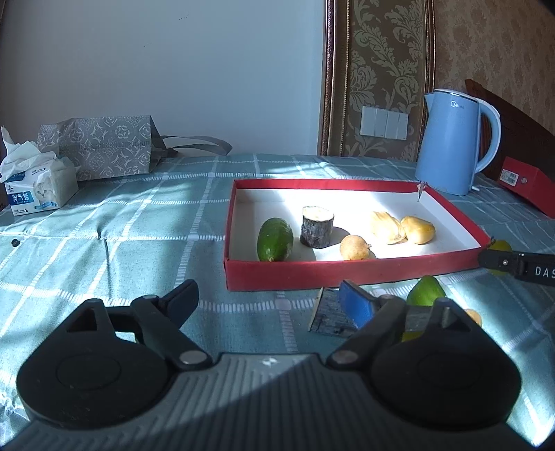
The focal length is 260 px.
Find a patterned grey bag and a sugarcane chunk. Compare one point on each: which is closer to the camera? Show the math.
Patterned grey bag: at (101, 147), depth ~ 42.5 cm
Sugarcane chunk: at (316, 226), depth ~ 25.7 cm
Compare the depths: 25.7 < 42.5
Answer: sugarcane chunk
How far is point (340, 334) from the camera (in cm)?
16.6
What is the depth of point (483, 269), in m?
0.23
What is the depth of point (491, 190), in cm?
52.2
